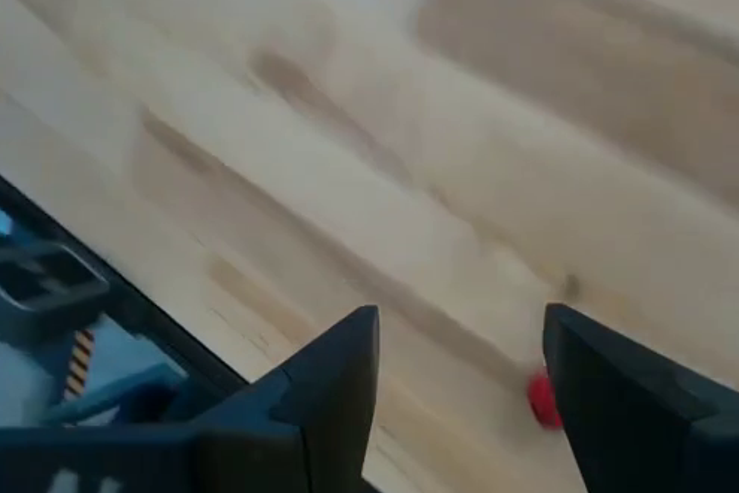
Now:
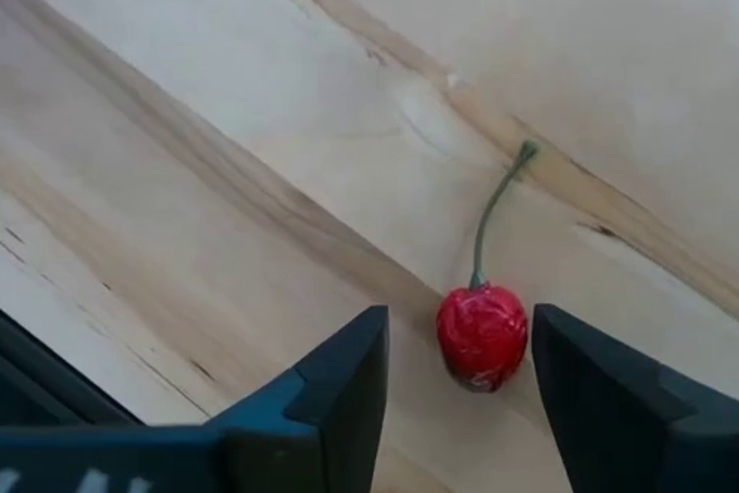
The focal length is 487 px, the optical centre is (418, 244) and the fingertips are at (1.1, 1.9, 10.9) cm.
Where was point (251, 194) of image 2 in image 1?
[407, 311]
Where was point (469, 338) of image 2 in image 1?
[547, 401]
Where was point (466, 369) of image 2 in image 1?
[547, 420]
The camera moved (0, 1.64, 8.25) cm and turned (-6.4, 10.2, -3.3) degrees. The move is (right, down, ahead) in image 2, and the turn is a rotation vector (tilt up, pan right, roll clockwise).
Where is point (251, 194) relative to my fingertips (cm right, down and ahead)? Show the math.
Match in image 1: (407, 311)
Lens distortion: small
Without the rotation = (407, 311) rotated by (6.4, -10.2, 3.3) degrees = (317, 254)
Shift in x = 317 - 251 = 66 px
Pixels from centre = 317 - 418 = -101 px
Depth = (focal length * move right - pixels from centre * move ahead) / shift = (487 * 0 - (-101) * 8.25) / 66 = (0 - (-833.25)) / 66 = 833.25 / 66 = 12.6 cm
Right of the camera = (x - centre x) * depth / focal length = (251 - 418) * 12.6 / 487 = -4.3 cm
Down from the camera = (y - centre y) * depth / focal length = (194 - 244) * 12.6 / 487 = -1.3 cm
From the fingertips = (right, down, depth) - fingertips = (-4.3, -1.3, 12.6) - (1.1, 1.9, 10.9) = (-5.4, -3.2, 1.7) cm
Between the fingers? no
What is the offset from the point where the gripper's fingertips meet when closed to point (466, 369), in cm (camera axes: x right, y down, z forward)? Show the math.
Match in image 1: (547, 420)
Lens distortion: small, but the shift is too small to rely on once the turn is undone
Estimated depth ~ 10.8 cm
Right of the camera = (x - centre x) * depth / focal length = (466 - 418) * 10.8 / 487 = 1.1 cm
Down from the camera = (y - centre y) * depth / focal length = (369 - 244) * 10.8 / 487 = 2.8 cm
From the fingertips = (right, down, depth) - fingertips = (1.1, 2.8, 10.8) - (1.1, 1.9, 10.9) = (0.0, 0.9, -0.1) cm
Between the fingers? yes
